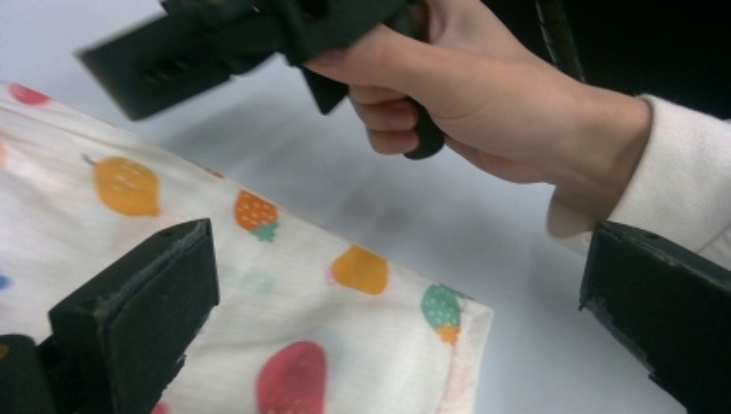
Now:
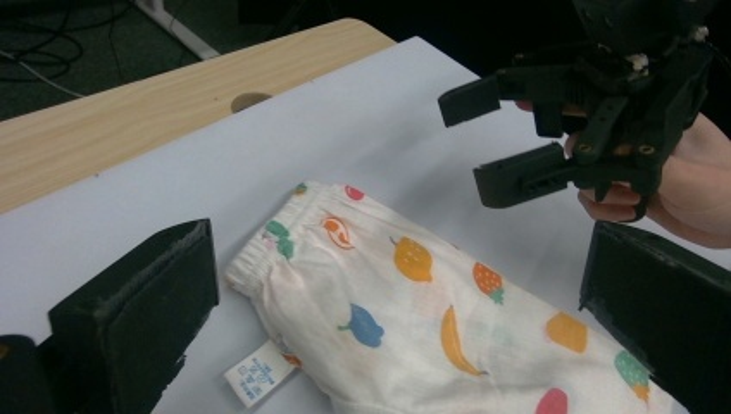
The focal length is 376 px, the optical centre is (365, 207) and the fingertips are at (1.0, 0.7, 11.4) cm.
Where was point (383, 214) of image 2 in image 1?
[79, 125]
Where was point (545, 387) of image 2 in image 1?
[288, 341]
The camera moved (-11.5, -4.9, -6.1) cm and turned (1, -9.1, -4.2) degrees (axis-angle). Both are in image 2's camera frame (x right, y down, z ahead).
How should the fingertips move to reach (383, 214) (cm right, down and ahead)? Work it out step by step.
In image 1: (79, 125)
Lens distortion: small
Corrected for the turn = (79, 125) rotated by (-1, 9.1, 4.2) degrees = (170, 123)
Parallax in x = 170 - 383 = -213 px
Pixels from centre = 170 - 365 = -195 px
Depth = (focal length * move right - pixels from centre * move ahead) / parallax = (376 * (-11.5) - (-195) * (-6.1)) / (-213) = (-4324 - 1189.5) / (-213) = -5513.5 / (-213) = 25.9 cm
Right of the camera = (x - centre x) * depth / focal length = (383 - 365) * 25.9 / 376 = 1.2 cm
Down from the camera = (y - centre y) * depth / focal length = (214 - 207) * 25.9 / 376 = 0.5 cm
From the fingertips = (right, down, depth) - fingertips = (1.2, 0.5, 25.9) - (1.0, 0.7, 11.4) = (0.2, -0.2, 14.5) cm
Between the fingers? no
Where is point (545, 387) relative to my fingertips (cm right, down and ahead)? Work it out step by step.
In image 1: (288, 341)
Lens distortion: small
Corrected for the turn = (288, 341) rotated by (-1, 9.1, 4.2) degrees = (339, 342)
Parallax in x = 339 - 545 = -206 px
Pixels from centre = 339 - 365 = -26 px
Depth = (focal length * move right - pixels from centre * move ahead) / parallax = (376 * (-11.5) - (-26) * (-6.1)) / (-206) = (-4324 - 158.6) / (-206) = -4482.6 / (-206) = 21.8 cm
Right of the camera ~ 10.5 cm
Down from the camera ~ 10.5 cm
From the fingertips = (right, down, depth) - fingertips = (10.5, 10.5, 21.8) - (1.0, 0.7, 11.4) = (9.5, 9.8, 10.4) cm
Between the fingers? no
